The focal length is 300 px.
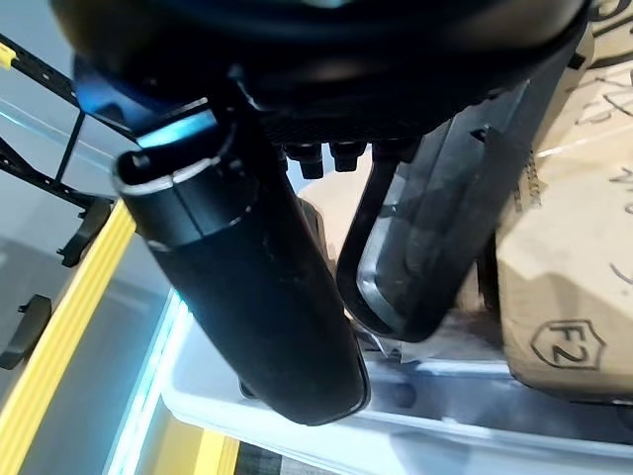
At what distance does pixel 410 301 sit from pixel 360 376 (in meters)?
0.066

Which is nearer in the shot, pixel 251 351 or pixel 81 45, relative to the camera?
pixel 81 45

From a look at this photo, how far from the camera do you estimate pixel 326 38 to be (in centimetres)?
4.8

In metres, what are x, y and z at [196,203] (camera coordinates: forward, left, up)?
(0.053, 0.021, 0.008)

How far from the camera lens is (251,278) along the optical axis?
62 mm

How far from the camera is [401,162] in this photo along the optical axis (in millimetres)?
167

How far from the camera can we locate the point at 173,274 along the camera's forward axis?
2.42 inches

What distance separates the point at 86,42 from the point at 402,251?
0.138 meters

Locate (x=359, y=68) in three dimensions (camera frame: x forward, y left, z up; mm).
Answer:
(53, -8, 32)

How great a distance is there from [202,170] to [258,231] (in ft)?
0.048

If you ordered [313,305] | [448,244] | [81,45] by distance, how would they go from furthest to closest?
[448,244], [313,305], [81,45]

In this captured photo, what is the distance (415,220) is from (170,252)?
12.6 cm

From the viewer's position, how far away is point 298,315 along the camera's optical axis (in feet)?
0.224

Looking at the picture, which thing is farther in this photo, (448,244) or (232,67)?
(448,244)

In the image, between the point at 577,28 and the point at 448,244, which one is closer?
the point at 577,28

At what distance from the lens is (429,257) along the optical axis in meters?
0.139

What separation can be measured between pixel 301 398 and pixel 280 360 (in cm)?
1.6

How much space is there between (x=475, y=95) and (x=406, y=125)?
0.56 inches

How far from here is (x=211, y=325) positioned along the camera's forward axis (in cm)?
6.8

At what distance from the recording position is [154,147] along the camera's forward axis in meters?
0.054

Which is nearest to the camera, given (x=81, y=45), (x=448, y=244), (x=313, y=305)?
(x=81, y=45)

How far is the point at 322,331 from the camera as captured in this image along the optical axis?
0.242 ft

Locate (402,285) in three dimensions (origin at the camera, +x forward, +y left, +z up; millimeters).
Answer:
(150, -44, -20)
